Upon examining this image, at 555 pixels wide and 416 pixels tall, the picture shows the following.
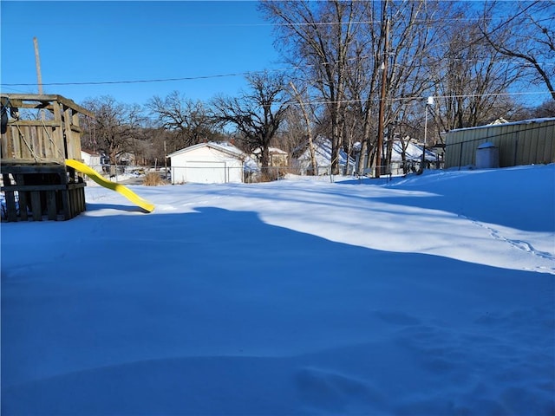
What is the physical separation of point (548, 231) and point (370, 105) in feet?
70.1

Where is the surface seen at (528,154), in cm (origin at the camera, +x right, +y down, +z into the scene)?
(1113, -237, 1461)

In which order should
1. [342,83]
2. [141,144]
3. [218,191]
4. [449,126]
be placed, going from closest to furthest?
[218,191] → [342,83] → [449,126] → [141,144]

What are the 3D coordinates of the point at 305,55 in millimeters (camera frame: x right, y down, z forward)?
(2271, -12265, 26547)

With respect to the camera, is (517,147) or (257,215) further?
(517,147)

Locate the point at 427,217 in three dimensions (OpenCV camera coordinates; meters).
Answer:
(2.70, 0.16, 5.94)

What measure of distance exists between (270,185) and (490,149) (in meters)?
10.4

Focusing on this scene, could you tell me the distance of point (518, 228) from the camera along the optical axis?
5062 millimetres

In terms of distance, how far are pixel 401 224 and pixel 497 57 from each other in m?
26.6

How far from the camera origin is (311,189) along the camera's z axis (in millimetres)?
11625

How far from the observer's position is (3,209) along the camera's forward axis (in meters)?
6.61

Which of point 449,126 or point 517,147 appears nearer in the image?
point 517,147

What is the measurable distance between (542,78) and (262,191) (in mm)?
23075

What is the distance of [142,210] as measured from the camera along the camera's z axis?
7.22 meters

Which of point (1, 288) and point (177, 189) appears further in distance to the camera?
point (177, 189)

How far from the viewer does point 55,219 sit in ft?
20.4

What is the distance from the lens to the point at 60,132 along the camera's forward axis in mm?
6402

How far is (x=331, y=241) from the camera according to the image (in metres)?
4.49

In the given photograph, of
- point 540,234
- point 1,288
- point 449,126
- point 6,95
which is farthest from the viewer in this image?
point 449,126

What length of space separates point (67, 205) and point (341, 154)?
41134mm

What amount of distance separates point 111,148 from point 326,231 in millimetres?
49856

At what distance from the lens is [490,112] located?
32250 mm

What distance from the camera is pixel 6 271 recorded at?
3240 mm
